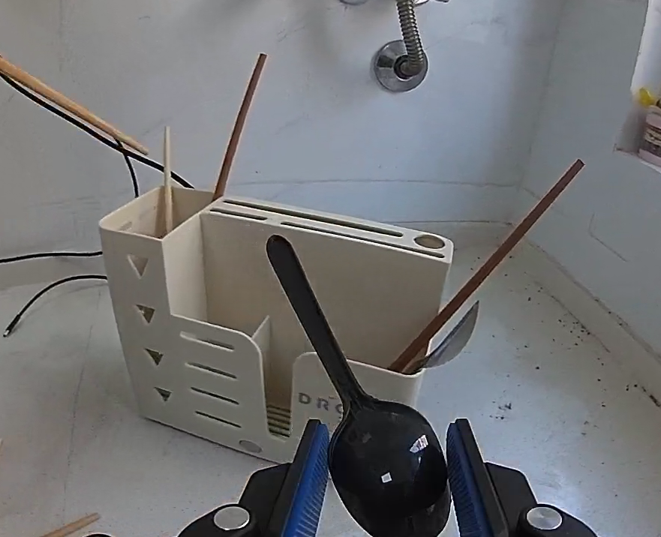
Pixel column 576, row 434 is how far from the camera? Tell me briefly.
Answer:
Pixel column 576, row 434 has a depth from the camera of 35.0 cm.
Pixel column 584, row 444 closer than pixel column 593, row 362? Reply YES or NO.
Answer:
YES
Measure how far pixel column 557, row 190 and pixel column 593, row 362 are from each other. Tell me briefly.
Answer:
The distance separating pixel column 557, row 190 and pixel column 593, row 362 is roughly 29.9 cm.
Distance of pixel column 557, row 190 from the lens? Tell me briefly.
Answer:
Pixel column 557, row 190 sits 23.7 cm from the camera.
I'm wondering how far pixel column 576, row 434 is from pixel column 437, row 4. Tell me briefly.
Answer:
The distance of pixel column 437, row 4 from pixel column 576, row 434 is about 48.6 cm.
